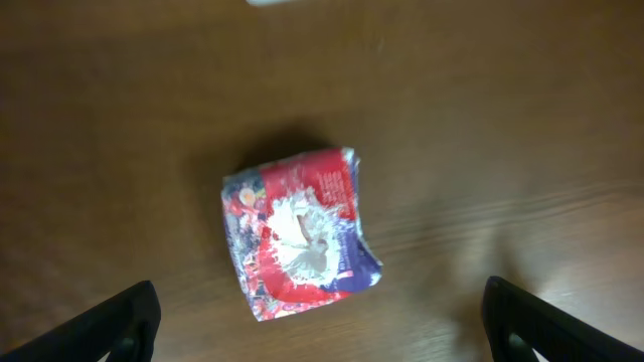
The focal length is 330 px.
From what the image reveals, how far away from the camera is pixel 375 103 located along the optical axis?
1.102 ft

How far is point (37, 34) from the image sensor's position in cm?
28.9

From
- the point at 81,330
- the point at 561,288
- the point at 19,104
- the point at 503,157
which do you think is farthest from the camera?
the point at 561,288

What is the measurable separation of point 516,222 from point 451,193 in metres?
0.090

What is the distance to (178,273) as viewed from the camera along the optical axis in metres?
0.327

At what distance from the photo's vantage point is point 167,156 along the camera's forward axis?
1.032ft

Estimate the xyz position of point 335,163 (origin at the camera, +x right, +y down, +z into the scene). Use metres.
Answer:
(0.011, -0.016, 0.282)

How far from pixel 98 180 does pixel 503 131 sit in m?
0.420

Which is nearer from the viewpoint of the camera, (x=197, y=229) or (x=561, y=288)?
(x=197, y=229)

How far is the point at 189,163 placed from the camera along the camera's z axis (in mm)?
318

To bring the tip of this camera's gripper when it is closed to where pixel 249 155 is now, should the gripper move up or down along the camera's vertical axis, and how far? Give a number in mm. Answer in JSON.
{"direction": "up", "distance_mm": 60}

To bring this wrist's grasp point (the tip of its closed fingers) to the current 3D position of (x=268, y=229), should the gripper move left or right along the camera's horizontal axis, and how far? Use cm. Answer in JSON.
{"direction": "left", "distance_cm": 4.6}

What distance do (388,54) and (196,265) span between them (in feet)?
0.952

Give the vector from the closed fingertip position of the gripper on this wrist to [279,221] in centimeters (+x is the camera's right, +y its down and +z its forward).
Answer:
(-3.6, 0.0, 18.2)

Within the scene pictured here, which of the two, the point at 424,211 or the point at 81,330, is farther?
the point at 424,211

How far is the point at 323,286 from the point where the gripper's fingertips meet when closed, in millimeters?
202

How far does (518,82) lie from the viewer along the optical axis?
354mm

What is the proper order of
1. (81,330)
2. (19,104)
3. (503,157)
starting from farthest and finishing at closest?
(503,157) → (19,104) → (81,330)

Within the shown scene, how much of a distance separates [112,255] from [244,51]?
23.7 cm

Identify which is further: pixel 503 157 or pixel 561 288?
pixel 561 288

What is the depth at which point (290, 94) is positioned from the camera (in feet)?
1.062

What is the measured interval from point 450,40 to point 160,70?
11.47 inches

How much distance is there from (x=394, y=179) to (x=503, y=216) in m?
0.137

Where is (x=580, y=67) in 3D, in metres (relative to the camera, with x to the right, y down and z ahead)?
(0.289, -0.128, 0.363)

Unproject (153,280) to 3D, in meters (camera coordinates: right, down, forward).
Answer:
(-0.170, 0.099, 0.325)

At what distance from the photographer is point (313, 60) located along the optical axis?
0.323 metres

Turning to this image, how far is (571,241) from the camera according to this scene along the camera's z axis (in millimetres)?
385
